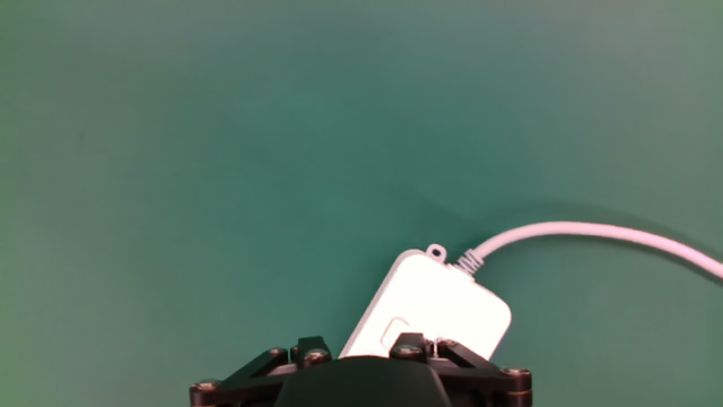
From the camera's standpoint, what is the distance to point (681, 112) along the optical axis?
1.062ft

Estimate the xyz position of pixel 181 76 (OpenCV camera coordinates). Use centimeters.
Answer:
(-11.4, -8.3, 31.7)

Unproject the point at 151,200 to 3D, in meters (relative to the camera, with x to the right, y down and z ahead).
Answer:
(-0.133, -0.006, 0.318)

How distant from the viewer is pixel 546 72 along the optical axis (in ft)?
1.053

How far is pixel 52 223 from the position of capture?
0.317 m

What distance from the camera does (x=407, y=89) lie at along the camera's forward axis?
12.58 inches

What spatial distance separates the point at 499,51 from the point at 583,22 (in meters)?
0.055

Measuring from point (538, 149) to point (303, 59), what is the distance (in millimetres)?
158

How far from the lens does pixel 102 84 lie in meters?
0.316

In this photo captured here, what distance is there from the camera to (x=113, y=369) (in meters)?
0.321

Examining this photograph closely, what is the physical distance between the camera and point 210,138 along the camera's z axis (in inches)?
12.52

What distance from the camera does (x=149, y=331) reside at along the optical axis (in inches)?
12.63

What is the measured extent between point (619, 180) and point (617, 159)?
0.51 inches

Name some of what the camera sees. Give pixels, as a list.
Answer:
- cable [588,230]

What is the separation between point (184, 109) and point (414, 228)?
161 millimetres
